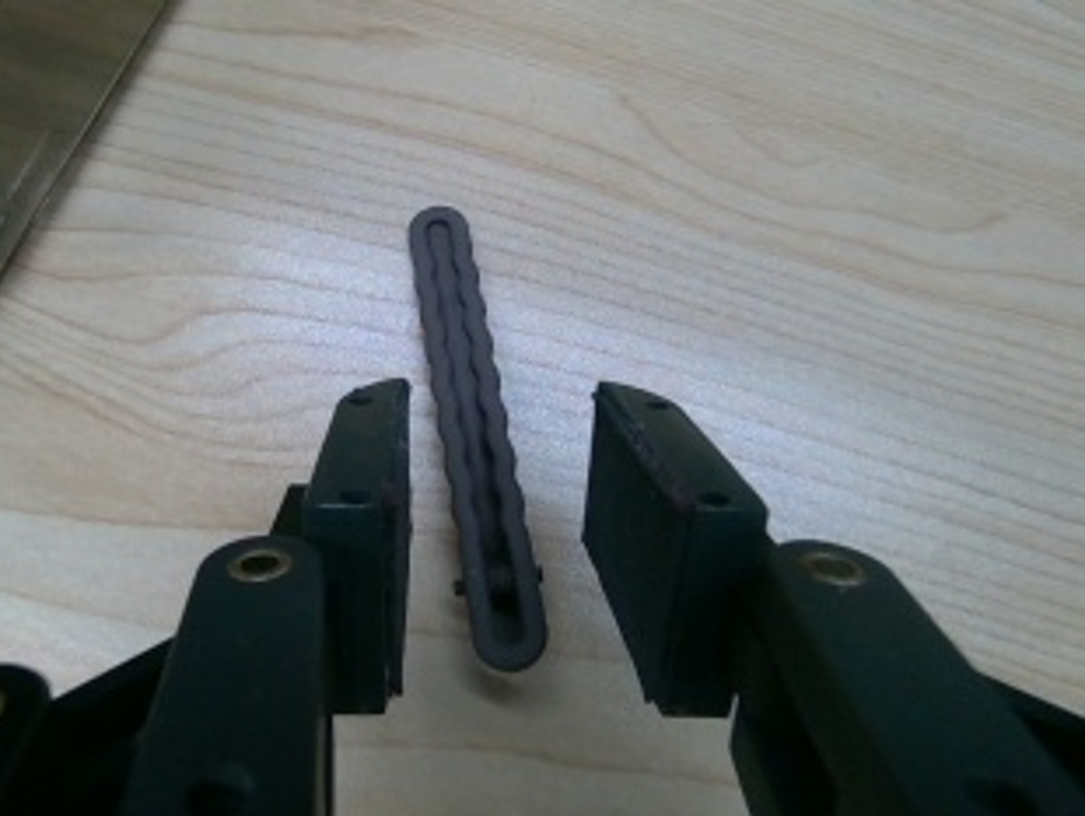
From one end to the other, the dark grey ribbed strip is roughly 3.2 inches.
Measured across, the dark grey ribbed strip comes to 0.4 inches.
The dark grey ribbed strip sits 4.9 inches from the camera.
